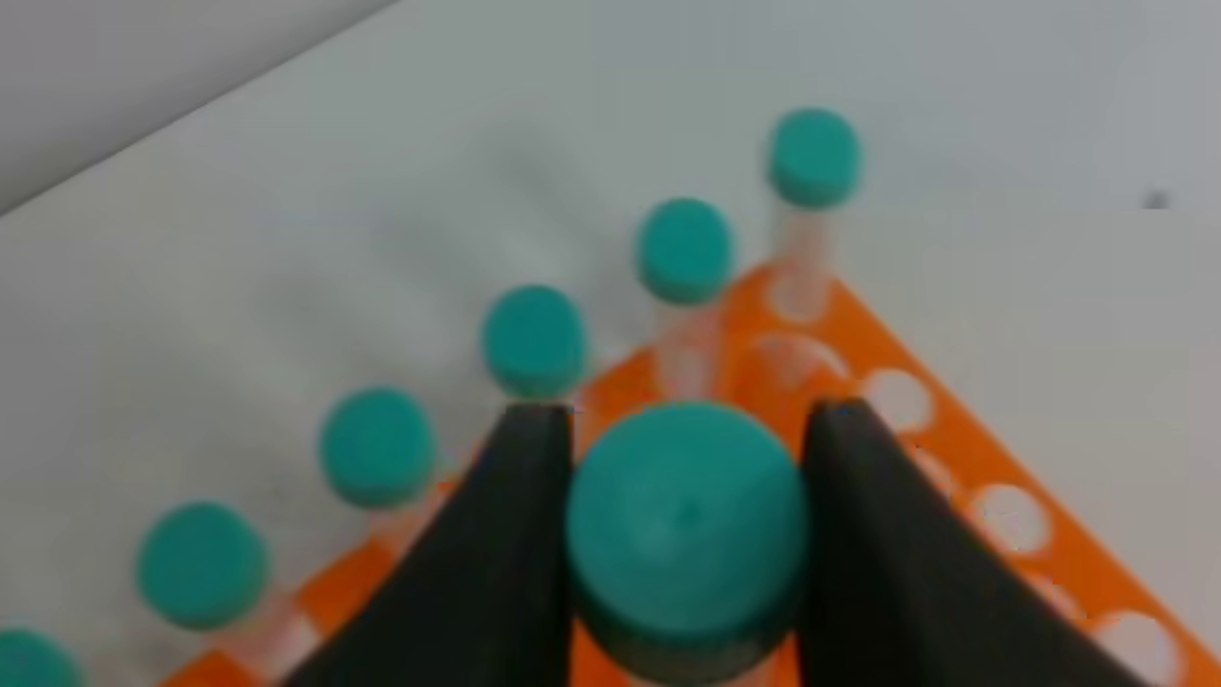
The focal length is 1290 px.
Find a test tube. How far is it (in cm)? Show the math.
Location: (682, 519)
Edges: (566, 544), (807, 544)
Apparent span = 807 - 566 = 241 px
True span ≈ 1.9 cm
Depth = focal length · true span / apparent span = 1290 · 1.9 / 241 = 10.2 cm
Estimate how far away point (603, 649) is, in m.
0.11
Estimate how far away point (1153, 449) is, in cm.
35.9
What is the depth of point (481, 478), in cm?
9.9
